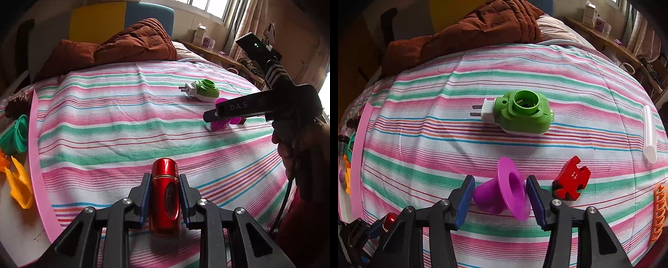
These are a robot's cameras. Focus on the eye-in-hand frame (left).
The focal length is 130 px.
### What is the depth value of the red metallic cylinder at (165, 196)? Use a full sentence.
From the lens, the red metallic cylinder at (165, 196) is about 9.3cm away.

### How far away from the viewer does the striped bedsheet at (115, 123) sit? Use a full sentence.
Seen from the camera, the striped bedsheet at (115, 123) lies at a depth of 16.2cm.

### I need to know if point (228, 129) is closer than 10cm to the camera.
No

